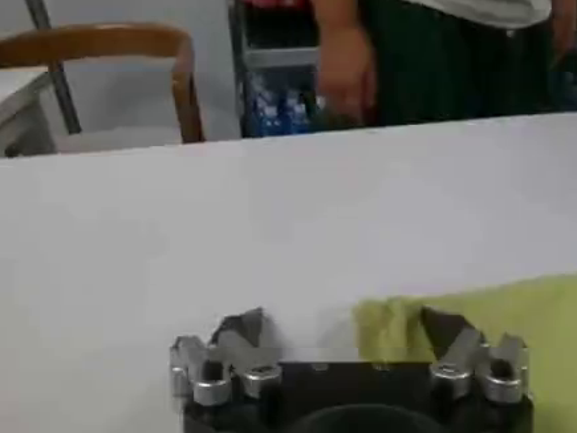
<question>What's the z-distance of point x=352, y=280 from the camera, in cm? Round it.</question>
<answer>25</answer>
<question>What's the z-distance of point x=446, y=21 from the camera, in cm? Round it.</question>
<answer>66</answer>
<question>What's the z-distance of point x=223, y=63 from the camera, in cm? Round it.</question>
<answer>162</answer>
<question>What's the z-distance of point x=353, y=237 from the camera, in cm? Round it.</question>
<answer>29</answer>
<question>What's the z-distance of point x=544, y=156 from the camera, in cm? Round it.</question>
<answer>38</answer>
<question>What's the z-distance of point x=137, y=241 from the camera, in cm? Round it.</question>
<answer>30</answer>
